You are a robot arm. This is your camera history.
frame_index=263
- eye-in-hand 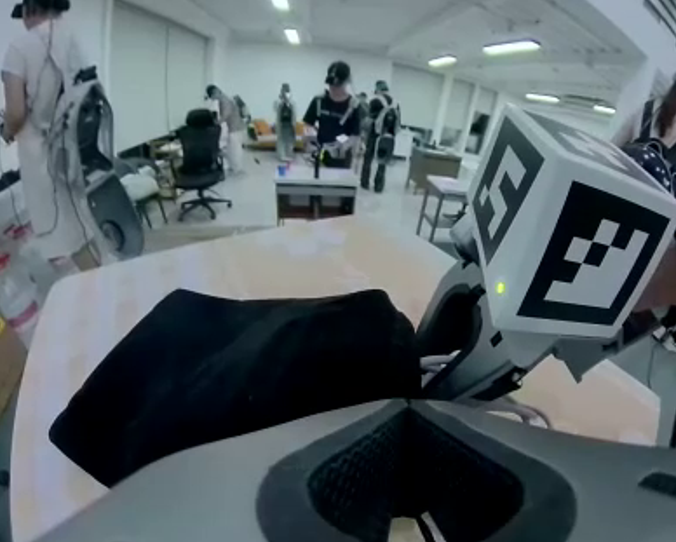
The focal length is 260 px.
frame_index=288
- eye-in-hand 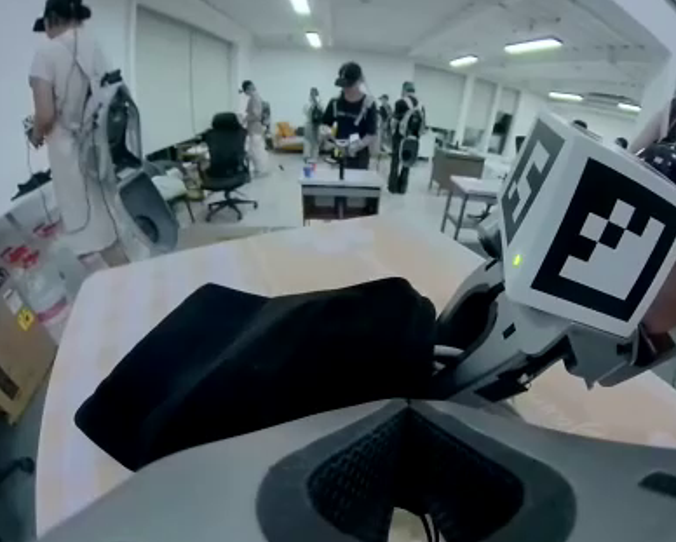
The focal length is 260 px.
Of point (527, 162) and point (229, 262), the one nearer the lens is point (527, 162).
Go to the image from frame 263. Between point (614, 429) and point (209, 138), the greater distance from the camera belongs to point (209, 138).
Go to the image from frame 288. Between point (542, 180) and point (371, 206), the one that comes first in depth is point (542, 180).
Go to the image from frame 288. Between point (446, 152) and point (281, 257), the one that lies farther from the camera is point (446, 152).
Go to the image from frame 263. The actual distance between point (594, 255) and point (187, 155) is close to 3651 millimeters.
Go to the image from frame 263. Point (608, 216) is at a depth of 55 millimeters.
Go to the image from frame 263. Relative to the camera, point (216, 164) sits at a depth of 3092 millimeters.
